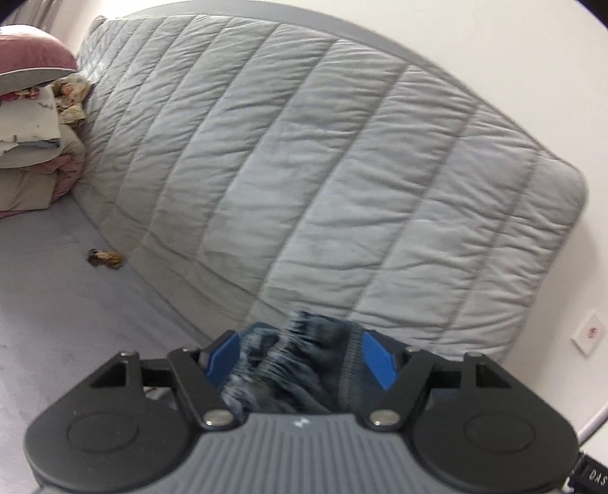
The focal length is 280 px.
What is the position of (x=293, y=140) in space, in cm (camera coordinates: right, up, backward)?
(-1.4, 21.1, -43.8)

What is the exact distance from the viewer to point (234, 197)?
0.466 metres

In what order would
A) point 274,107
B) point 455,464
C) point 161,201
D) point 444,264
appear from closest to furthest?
point 455,464 < point 444,264 < point 274,107 < point 161,201

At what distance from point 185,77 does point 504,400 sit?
2.315 ft

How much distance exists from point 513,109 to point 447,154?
204 mm

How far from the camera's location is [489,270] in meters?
0.366

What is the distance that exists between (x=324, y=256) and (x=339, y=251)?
0.93 inches

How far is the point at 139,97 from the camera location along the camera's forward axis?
525 mm

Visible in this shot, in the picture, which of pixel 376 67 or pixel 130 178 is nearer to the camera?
pixel 376 67

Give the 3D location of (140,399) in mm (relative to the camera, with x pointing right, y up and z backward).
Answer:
(-43, -35, -61)

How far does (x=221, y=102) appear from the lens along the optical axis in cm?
46.8

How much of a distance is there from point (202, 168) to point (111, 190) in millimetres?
287

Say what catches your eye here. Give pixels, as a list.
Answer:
- white wall plate (591, 333)
- mauve cushion (30, 53)

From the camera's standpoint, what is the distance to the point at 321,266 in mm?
430

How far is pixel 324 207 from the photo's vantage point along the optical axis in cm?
42.9

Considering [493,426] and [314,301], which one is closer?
[493,426]

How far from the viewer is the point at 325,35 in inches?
16.24

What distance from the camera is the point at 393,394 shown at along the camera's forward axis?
0.069m
